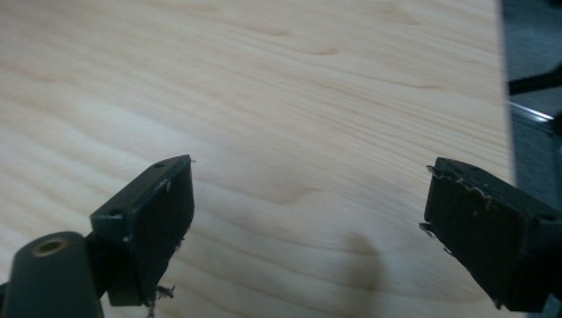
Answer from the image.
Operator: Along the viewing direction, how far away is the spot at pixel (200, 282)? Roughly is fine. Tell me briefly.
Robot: About 10 centimeters from the camera.
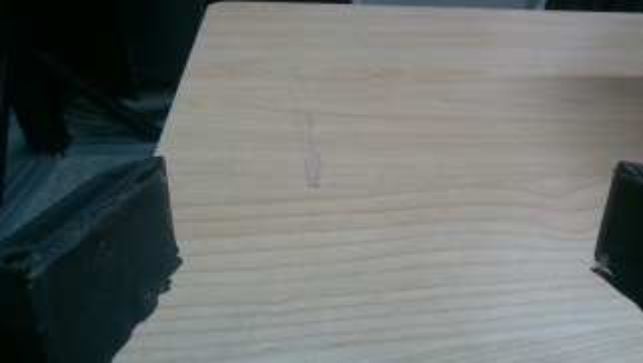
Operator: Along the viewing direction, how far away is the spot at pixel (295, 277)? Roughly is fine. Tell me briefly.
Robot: About 19 centimeters from the camera.
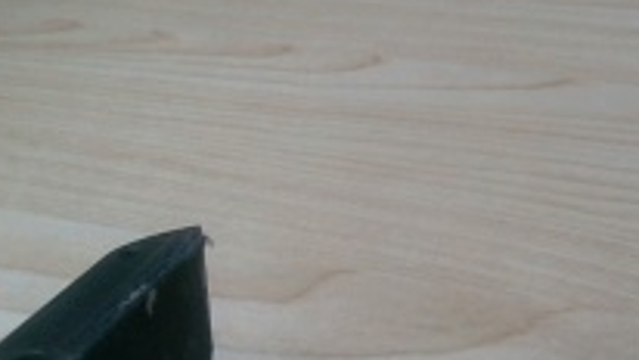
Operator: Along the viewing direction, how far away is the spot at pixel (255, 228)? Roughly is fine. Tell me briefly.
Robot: About 19 centimeters from the camera.
